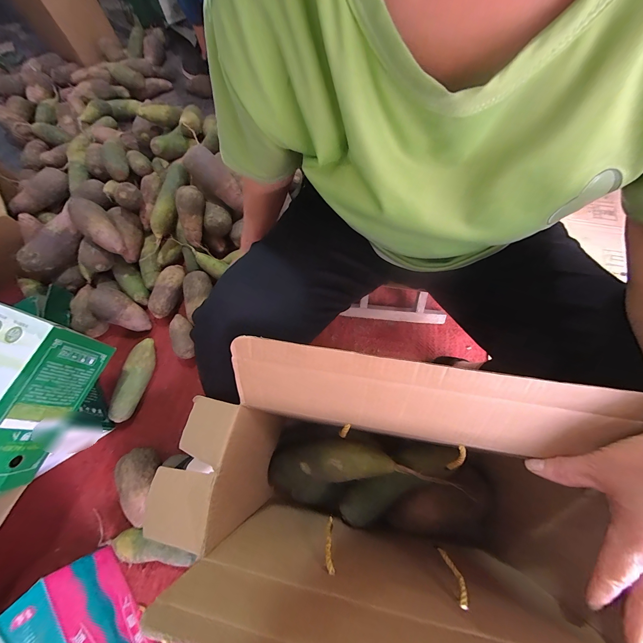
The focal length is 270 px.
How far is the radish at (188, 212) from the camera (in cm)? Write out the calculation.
Endpoints: (194, 186), (189, 243)
True size ≈ 14.9 cm
Apparent size = √((194 - 189)² + (243 - 186)²) = 57 px
Depth = focal length · true size / apparent size = 270 · 14.9 / 57 = 70.6 cm
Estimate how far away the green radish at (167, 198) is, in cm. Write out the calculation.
Endpoints: (181, 160), (155, 237)
True size ≈ 20.9 cm
Apparent size = √((181 - 155)² + (237 - 160)²) = 81 px
Depth = focal length · true size / apparent size = 270 · 20.9 / 81 = 69.7 cm
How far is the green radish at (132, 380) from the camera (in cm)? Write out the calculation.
Endpoints: (152, 338), (113, 422)
True size ≈ 21.6 cm
Apparent size = √((152 - 113)² + (422 - 338)²) = 93 px
Depth = focal length · true size / apparent size = 270 · 21.6 / 93 = 62.7 cm
